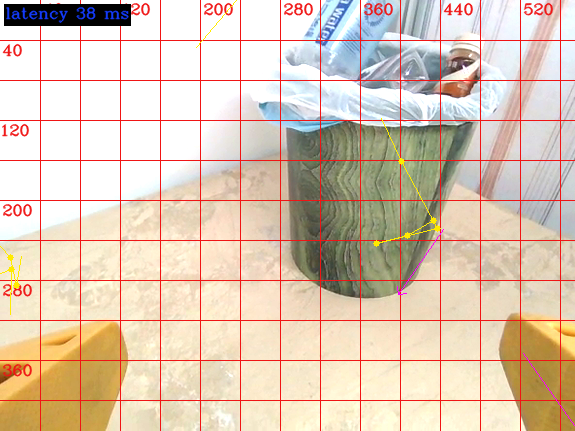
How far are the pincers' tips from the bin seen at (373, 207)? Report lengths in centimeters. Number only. 30.3
